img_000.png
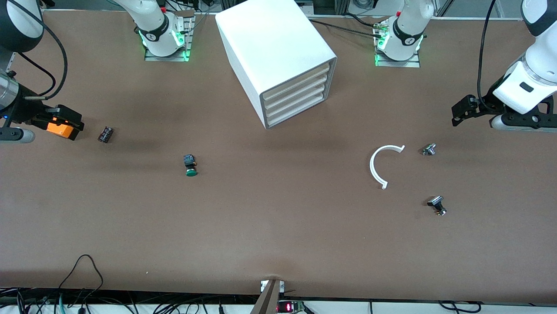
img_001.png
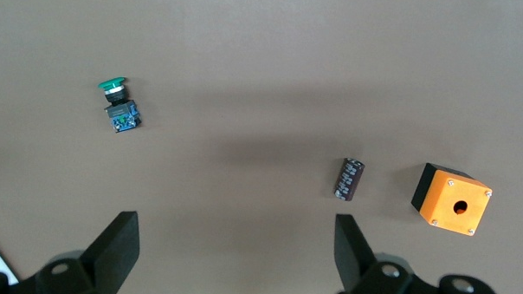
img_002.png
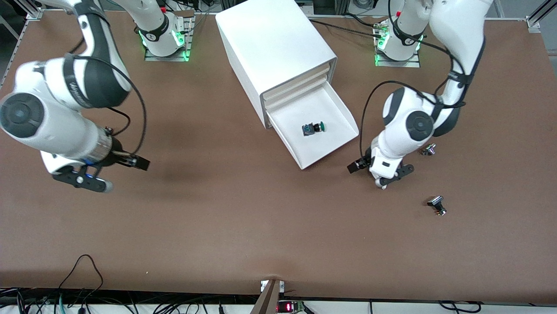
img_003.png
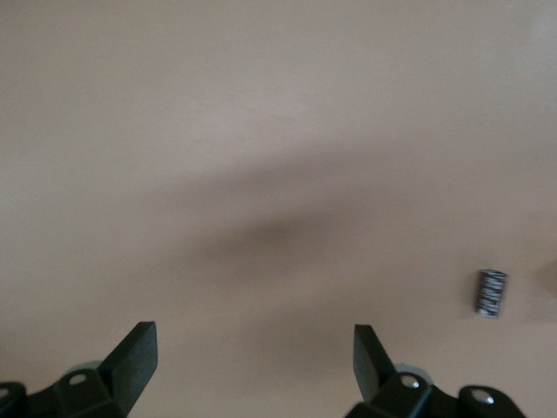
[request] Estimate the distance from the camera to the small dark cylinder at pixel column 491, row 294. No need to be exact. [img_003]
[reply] 0.45 m.
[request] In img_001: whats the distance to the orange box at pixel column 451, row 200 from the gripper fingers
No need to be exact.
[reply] 0.45 m.
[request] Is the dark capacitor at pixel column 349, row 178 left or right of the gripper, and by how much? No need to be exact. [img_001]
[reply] 0.15 m to the right.
